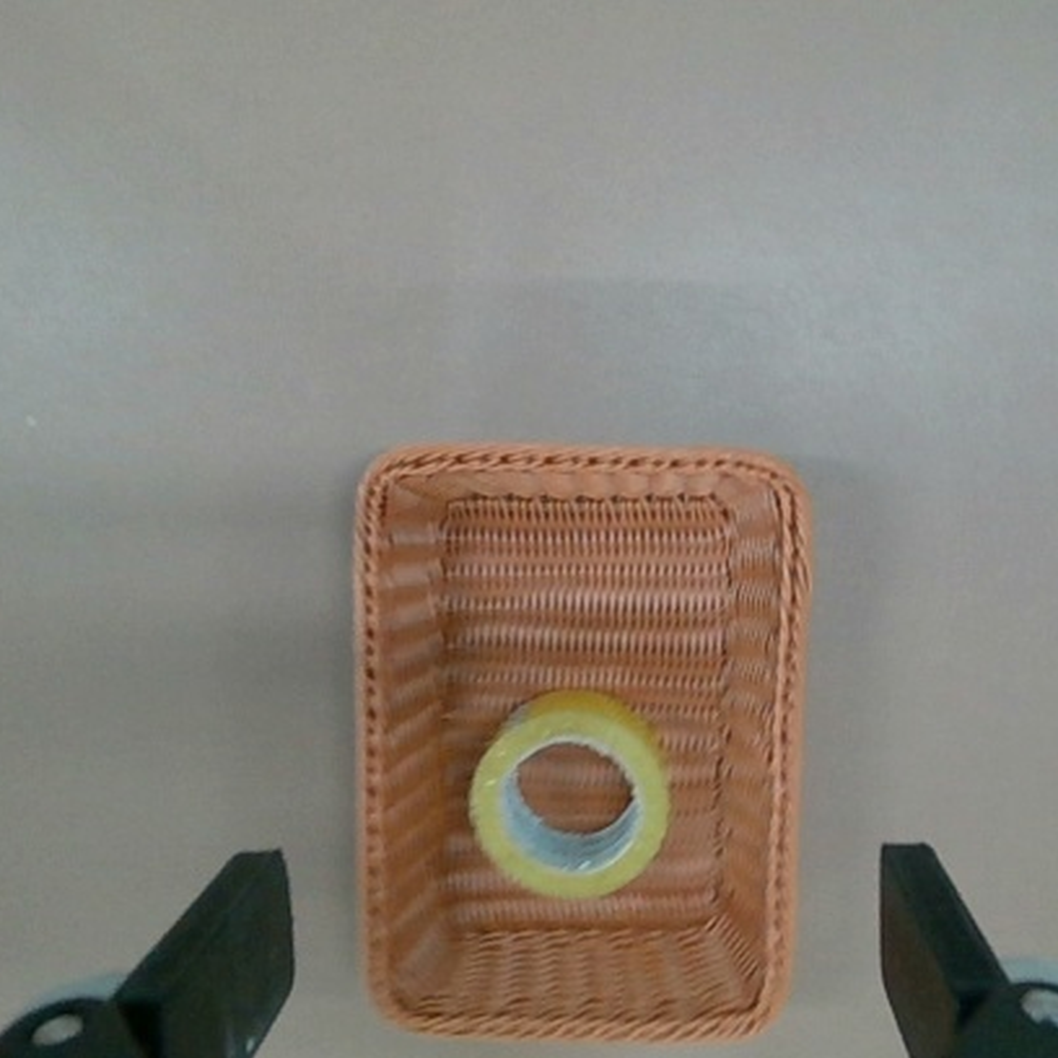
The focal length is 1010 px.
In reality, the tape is 11.2 cm wide.
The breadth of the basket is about 24.4 cm.
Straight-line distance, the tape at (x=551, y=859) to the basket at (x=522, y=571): 17.0 cm.
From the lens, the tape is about 58.8 cm away.
